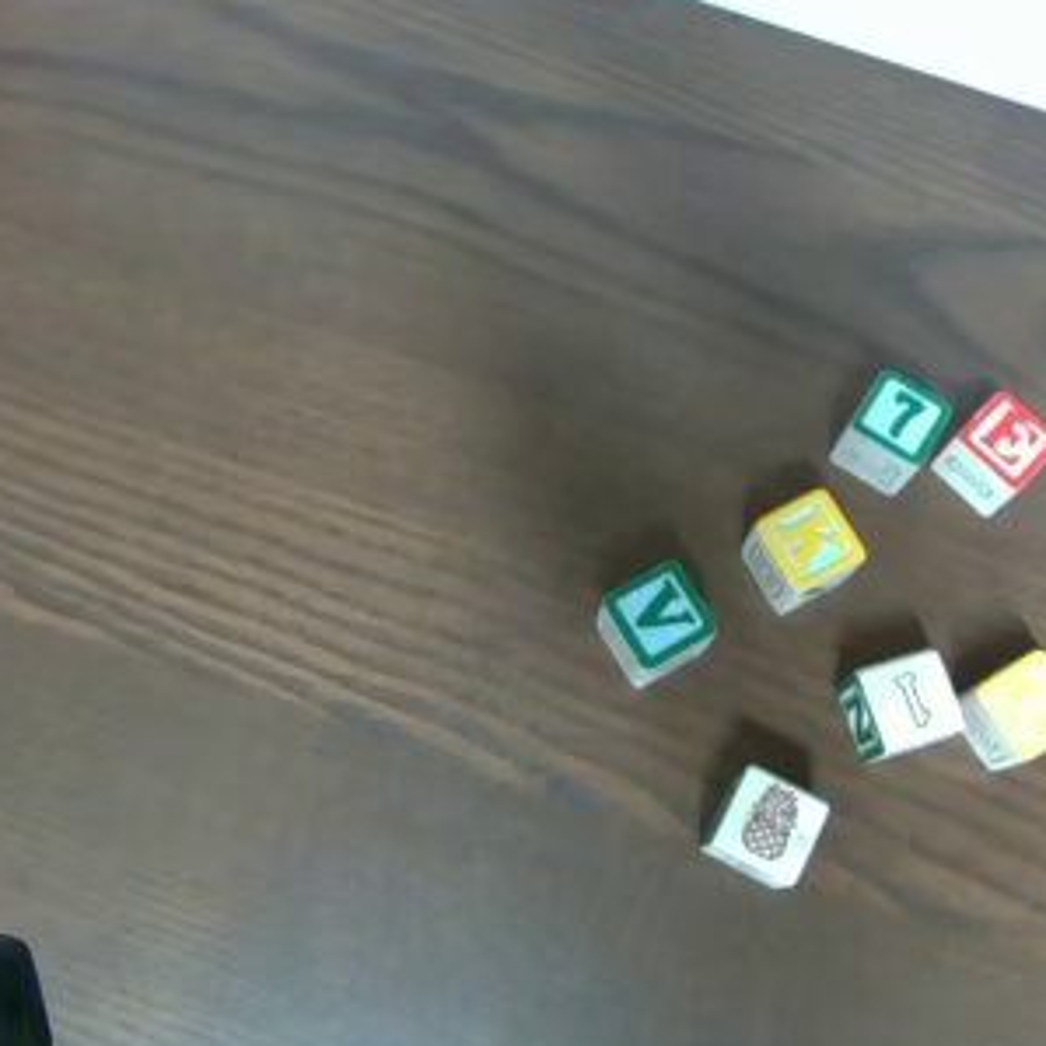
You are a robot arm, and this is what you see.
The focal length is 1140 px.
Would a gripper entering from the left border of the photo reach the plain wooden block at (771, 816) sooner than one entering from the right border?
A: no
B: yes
A
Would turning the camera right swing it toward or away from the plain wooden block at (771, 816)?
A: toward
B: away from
A
